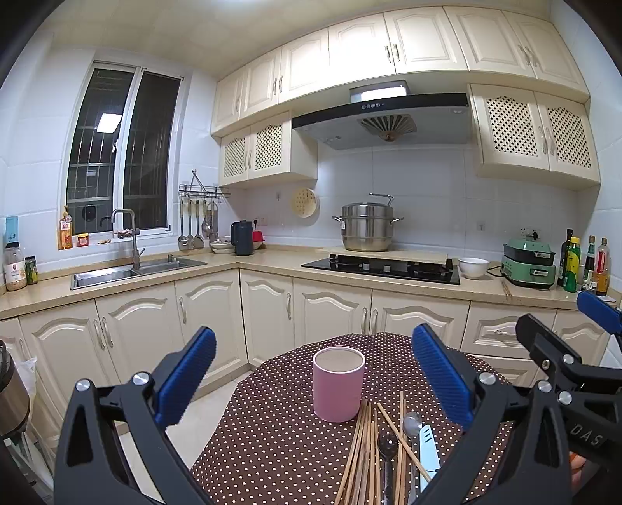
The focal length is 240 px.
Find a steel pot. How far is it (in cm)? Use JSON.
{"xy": [366, 222], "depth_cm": 104.8}
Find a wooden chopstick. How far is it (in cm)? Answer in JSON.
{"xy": [404, 444], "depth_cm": 22.9}
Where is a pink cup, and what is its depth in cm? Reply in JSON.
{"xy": [340, 365], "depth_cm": 33.9}
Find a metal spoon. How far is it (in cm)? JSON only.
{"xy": [411, 423], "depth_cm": 25.9}
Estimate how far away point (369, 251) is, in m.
1.076
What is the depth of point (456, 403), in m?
0.066
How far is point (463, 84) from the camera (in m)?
0.709
